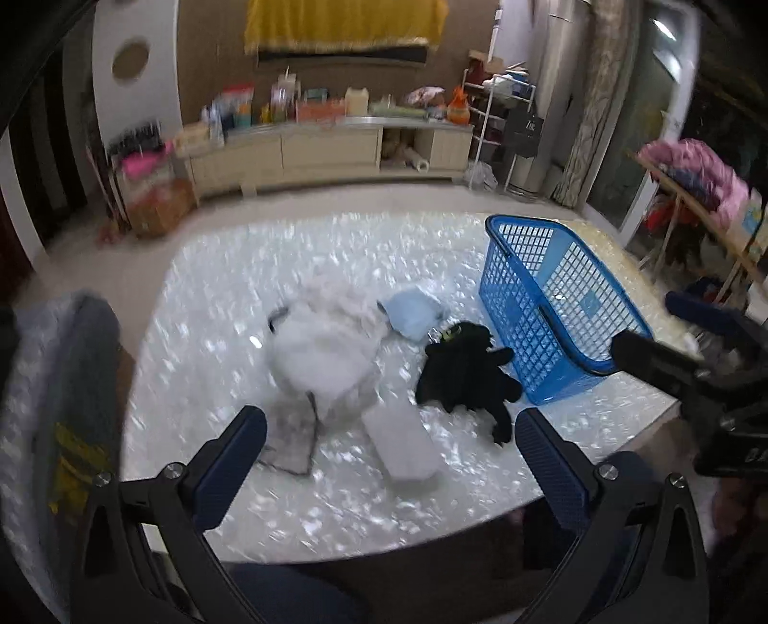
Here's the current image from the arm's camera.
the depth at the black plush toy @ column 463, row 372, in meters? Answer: 0.326
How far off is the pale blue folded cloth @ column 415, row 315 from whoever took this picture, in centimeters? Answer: 42.0
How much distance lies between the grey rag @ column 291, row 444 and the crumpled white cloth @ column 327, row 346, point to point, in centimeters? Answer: 12.2
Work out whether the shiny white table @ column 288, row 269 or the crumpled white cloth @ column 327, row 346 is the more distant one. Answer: shiny white table
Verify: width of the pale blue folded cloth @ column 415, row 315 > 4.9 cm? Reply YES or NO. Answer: YES
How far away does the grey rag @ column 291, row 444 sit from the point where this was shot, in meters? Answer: 0.290
